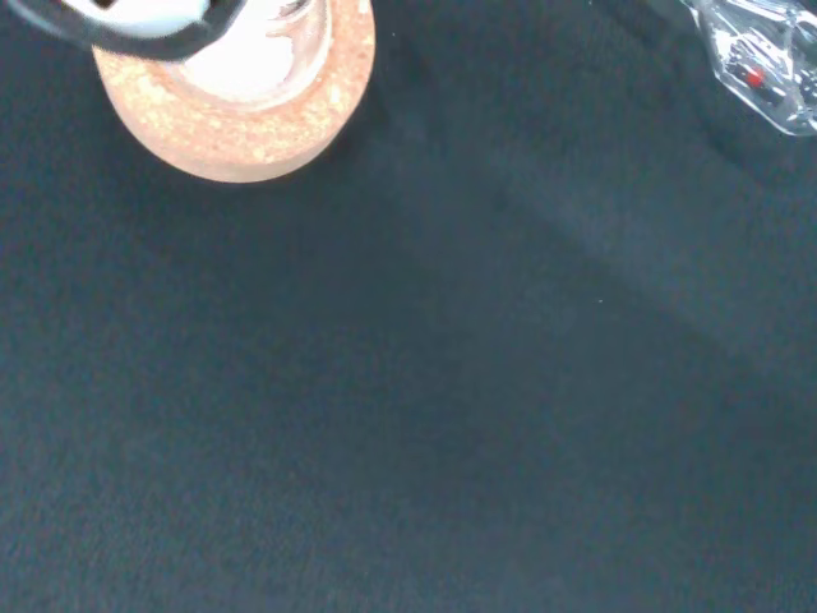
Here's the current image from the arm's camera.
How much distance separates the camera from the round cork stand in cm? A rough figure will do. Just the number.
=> 22
